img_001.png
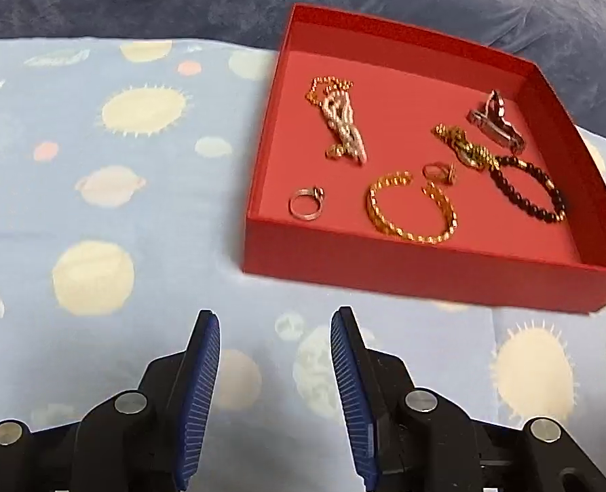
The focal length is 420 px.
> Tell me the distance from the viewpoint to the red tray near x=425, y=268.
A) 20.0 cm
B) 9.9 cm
A) 20.0 cm
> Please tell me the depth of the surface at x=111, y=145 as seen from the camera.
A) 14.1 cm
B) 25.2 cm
B) 25.2 cm
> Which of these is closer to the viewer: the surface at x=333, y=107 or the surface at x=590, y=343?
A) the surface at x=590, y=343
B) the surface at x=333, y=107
A) the surface at x=590, y=343
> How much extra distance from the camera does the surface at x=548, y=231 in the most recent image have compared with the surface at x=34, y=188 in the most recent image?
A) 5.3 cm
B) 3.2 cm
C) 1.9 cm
A) 5.3 cm
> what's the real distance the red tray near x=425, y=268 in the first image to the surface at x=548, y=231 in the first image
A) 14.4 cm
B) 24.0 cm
A) 14.4 cm
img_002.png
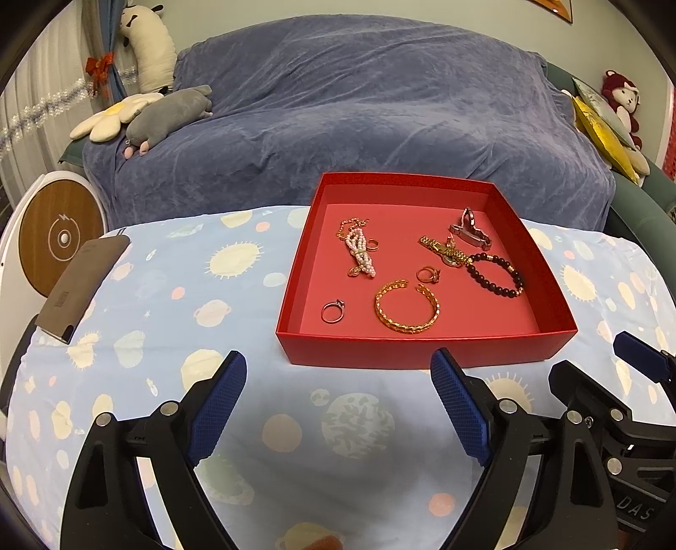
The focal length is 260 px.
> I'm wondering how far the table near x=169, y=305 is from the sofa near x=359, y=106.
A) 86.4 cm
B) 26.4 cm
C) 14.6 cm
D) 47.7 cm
A) 86.4 cm
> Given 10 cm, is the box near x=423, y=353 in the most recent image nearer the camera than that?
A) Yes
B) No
B) No
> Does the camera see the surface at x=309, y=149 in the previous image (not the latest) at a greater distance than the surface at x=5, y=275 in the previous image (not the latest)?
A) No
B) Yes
B) Yes
